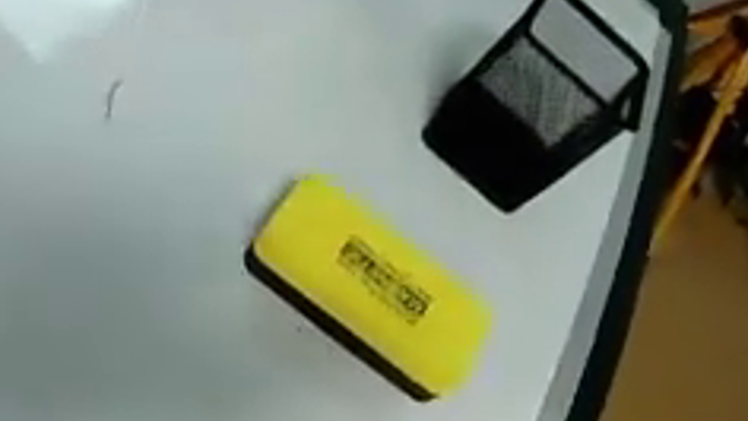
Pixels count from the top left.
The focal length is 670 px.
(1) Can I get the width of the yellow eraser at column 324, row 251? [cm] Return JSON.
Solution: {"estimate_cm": 5.3}
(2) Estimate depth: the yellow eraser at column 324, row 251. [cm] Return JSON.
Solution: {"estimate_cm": 28.2}
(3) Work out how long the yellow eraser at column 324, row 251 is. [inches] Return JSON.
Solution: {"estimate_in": 4.4}
